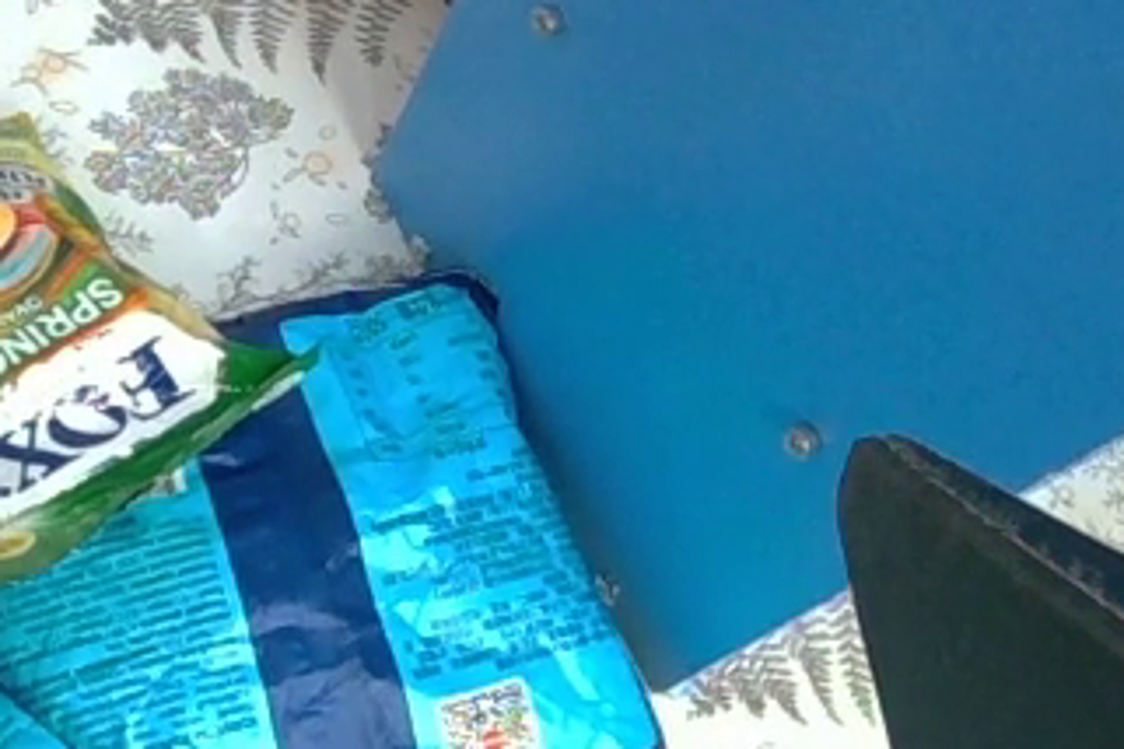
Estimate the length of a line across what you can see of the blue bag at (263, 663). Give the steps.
Actual span ≈ 15.0 cm
Edge pixels: (68, 742), (569, 542)
Span in pixels = √((569 - 68)² + (742 - 542)²) = 539 px
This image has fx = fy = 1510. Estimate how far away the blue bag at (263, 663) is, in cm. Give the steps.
Distance from the camera = focal length × actual span / span in pixels = 1510 × 15.0 / 539 = 42.0 cm
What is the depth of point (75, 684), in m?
0.384
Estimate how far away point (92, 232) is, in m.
0.441
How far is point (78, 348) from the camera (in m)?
0.402
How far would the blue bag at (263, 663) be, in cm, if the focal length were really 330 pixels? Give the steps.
Distance from the camera = focal length × actual span / span in pixels = 330 × 15.0 / 539 = 9.2 cm
